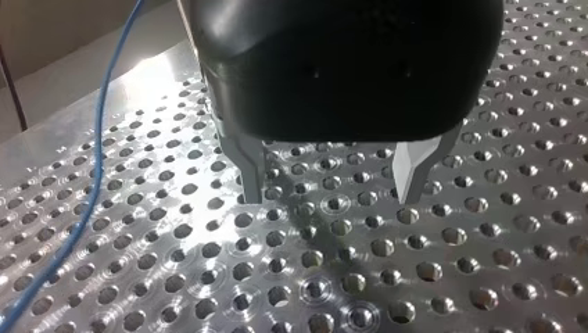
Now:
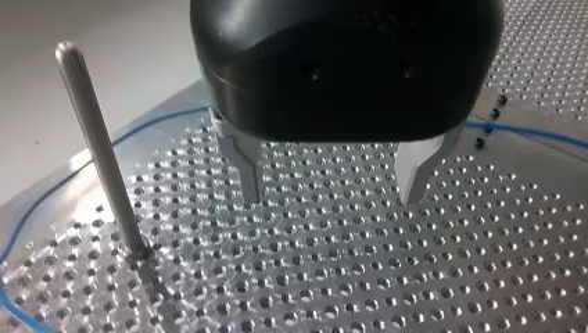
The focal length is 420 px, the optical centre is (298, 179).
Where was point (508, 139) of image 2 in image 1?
out of view
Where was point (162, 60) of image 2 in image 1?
out of view
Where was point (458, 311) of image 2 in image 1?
out of view
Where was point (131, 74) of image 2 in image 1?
out of view
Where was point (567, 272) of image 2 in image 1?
out of view
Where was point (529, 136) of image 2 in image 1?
out of view
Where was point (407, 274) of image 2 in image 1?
[577, 96]
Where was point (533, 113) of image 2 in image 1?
out of view
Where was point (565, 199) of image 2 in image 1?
out of view
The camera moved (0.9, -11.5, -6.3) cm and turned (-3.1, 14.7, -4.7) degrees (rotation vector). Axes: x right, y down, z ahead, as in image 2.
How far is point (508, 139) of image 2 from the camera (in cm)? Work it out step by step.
In image 1: out of view, so can't triangulate
Depth by eye ≈ 42.4 cm
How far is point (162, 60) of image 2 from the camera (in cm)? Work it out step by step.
In image 1: out of view, so can't triangulate
Depth by eye ≈ 48.3 cm
